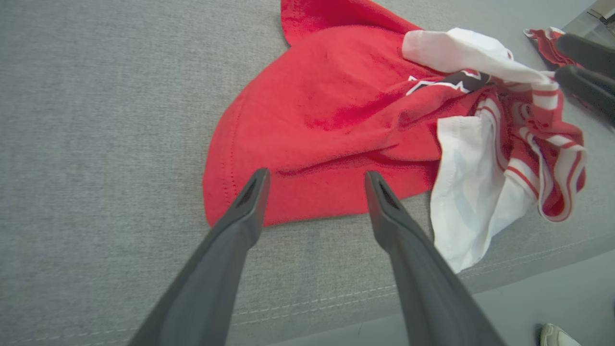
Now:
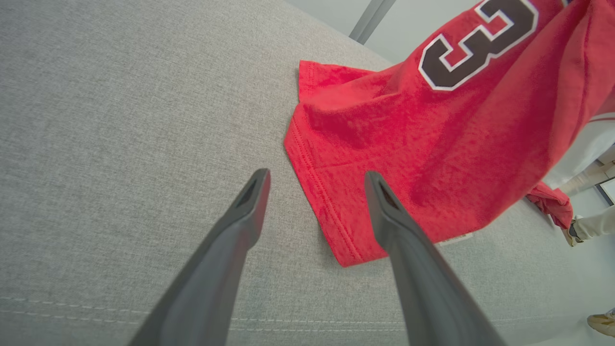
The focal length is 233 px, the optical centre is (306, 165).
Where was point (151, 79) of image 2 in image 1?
[110, 65]
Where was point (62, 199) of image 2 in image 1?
[56, 231]
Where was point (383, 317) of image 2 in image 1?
hidden
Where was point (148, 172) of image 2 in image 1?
[137, 178]
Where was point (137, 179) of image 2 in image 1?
[127, 189]
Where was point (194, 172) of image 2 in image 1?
[190, 165]
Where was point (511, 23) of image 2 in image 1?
out of view
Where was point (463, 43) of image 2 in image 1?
out of view
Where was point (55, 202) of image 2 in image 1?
[50, 236]
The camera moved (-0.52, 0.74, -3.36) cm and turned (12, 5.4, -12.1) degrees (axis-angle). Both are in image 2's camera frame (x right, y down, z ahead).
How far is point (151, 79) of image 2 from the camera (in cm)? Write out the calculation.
Match in image 1: (110, 65)
Lens distortion: too large to triangulate
Depth by eye ≈ 18.1 cm
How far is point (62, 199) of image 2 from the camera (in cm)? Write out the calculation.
Match in image 1: (56, 231)
Lens distortion: too large to triangulate
Depth by eye ≈ 12.8 cm
